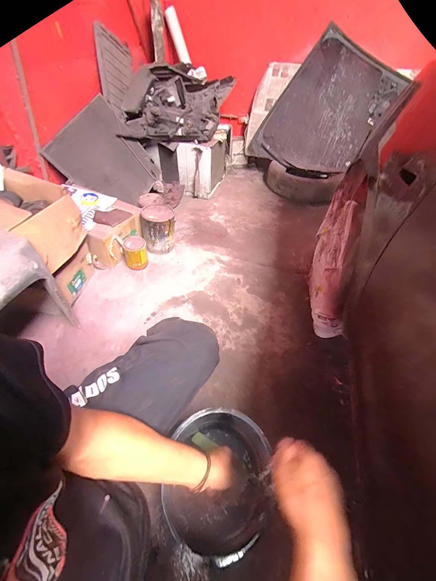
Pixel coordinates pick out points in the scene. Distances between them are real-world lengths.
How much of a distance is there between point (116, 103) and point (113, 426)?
1.297m

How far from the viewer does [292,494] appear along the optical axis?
29.2 centimetres

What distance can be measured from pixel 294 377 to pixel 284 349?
11.4 cm

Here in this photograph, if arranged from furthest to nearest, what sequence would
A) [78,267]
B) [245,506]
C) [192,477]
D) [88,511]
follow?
1. [78,267]
2. [245,506]
3. [192,477]
4. [88,511]

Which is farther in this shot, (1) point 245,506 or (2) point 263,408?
(2) point 263,408

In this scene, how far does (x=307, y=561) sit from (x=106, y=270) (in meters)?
1.118

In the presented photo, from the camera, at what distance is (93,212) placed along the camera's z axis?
1079mm

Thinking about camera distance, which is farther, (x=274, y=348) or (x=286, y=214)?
(x=286, y=214)

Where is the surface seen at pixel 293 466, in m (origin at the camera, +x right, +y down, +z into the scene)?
(0.102, 0.236, 0.325)

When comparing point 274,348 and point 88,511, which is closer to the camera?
point 88,511

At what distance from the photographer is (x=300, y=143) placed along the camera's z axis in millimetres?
1588

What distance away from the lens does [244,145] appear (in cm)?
167.5

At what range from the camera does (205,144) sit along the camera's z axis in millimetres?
1371

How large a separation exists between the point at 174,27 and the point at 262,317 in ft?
4.674

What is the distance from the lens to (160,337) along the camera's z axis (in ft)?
1.473

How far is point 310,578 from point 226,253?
1.250 m

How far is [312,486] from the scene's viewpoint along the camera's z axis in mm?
295

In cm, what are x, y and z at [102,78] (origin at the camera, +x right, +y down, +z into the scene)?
(-44.2, -81.3, 92.8)

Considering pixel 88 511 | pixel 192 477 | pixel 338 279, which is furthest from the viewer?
pixel 338 279

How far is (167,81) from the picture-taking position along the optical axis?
1.111 m

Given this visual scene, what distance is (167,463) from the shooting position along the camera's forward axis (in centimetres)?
39.2

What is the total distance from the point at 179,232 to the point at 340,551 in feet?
4.704

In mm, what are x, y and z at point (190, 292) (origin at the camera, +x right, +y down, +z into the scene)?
(-128, 11, 1138)
